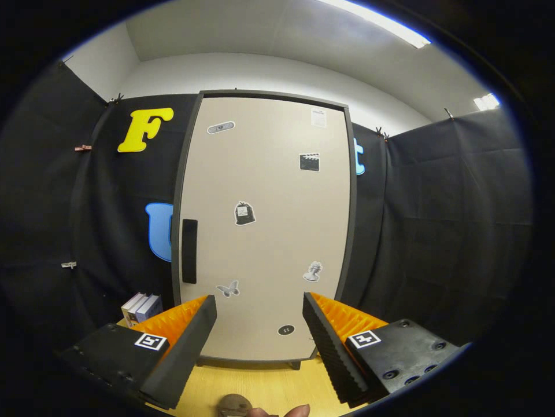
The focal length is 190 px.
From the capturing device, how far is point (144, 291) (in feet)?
2.253

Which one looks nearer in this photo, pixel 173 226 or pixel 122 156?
pixel 173 226

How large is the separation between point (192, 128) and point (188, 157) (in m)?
0.087

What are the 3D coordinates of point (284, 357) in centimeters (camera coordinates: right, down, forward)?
(3.6, 48.6, 37.8)

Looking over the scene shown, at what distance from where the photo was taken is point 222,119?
0.375 meters

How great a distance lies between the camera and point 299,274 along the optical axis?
377 mm

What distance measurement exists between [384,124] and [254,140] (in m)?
1.387

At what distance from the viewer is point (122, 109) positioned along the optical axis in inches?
26.05

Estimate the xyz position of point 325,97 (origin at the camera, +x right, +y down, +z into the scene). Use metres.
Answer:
(0.365, -0.910, 1.102)

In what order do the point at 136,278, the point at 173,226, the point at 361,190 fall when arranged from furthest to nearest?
the point at 361,190, the point at 136,278, the point at 173,226

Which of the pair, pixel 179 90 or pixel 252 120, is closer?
pixel 252 120

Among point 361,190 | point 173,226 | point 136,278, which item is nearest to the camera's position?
point 173,226

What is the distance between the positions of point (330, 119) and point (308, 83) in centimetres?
103.7

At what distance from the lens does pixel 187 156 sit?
0.371m

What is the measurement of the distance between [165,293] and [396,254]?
1.309 metres

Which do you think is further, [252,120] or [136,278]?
[136,278]

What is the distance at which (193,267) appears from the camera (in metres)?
0.349

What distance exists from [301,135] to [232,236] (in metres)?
0.286

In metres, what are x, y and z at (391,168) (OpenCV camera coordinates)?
(0.774, -0.316, 1.095)

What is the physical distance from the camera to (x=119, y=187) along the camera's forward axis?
0.687m

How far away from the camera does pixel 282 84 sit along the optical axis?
1011 mm

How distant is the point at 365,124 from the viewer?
46.07 inches

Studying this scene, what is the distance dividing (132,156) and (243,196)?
776 millimetres
